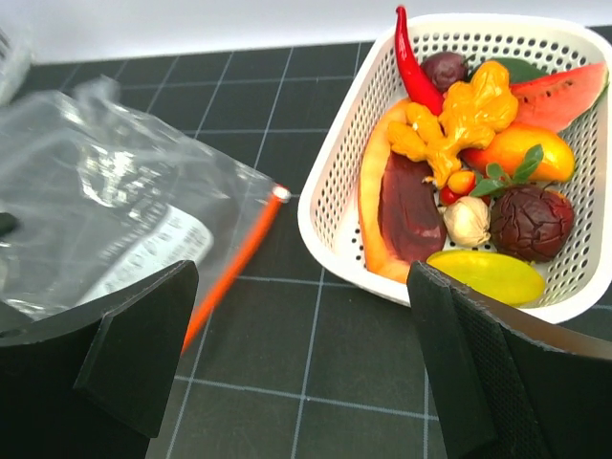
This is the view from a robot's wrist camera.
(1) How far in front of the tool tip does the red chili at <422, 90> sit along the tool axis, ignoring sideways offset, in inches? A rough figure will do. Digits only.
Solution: 12
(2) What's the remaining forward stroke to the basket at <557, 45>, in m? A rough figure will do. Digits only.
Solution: 0.34
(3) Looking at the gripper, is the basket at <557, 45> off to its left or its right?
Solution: right
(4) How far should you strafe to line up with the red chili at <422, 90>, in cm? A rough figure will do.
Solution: right by 13
